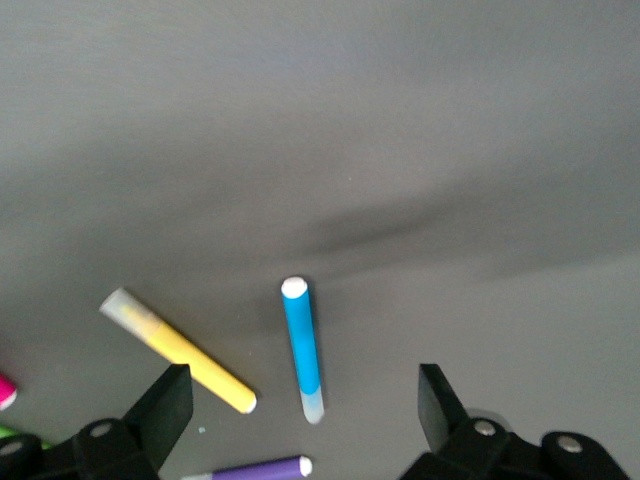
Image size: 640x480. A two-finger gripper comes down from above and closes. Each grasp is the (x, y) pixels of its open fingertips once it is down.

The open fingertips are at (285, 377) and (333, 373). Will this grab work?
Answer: Yes

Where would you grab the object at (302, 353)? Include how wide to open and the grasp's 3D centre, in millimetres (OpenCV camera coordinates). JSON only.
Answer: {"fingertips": [[280, 357], [333, 356]], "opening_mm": 36, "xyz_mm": [-11, 78, 262]}

